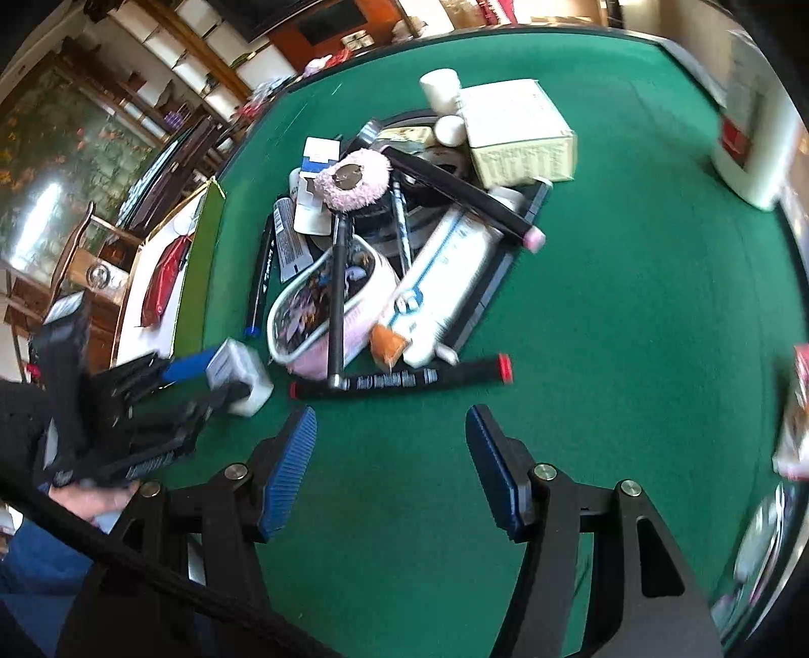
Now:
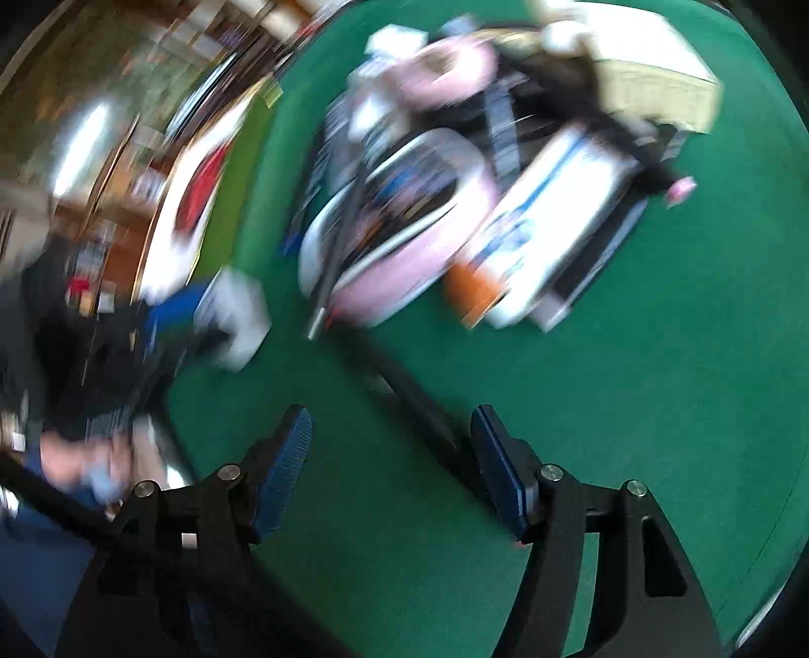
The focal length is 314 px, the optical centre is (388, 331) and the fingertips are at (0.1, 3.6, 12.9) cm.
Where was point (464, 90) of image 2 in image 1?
[370, 195]
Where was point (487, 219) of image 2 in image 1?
[392, 297]
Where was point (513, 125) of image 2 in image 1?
[409, 217]
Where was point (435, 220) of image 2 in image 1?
[352, 306]
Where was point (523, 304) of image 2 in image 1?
[429, 351]
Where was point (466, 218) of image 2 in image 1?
[377, 300]
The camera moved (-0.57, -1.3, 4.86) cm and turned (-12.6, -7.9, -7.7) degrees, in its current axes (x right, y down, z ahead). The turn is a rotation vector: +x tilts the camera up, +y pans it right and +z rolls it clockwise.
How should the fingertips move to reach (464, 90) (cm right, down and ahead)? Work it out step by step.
Match in image 1: (370, 195)
Lens distortion: too large to triangulate
Estimated depth ≈ 13.2 cm
Right of the camera ≈ 4.2 cm
Down from the camera ≈ -13.4 cm
From the fingertips = (right, down, depth) - fingertips = (4.2, -13.4, 13.2) - (0.1, 3.6, 12.9) = (4.1, -17.0, 0.3) cm
Between the fingers? no
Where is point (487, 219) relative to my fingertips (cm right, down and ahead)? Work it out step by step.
Match in image 1: (392, 297)
Lens distortion: too large to triangulate
Estimated depth ≈ 12.3 cm
Right of the camera ≈ 4.2 cm
Down from the camera ≈ -4.7 cm
From the fingertips = (right, down, depth) - fingertips = (4.2, -4.7, 12.3) - (0.1, 3.6, 12.9) = (4.1, -8.3, -0.6) cm
Between the fingers? no
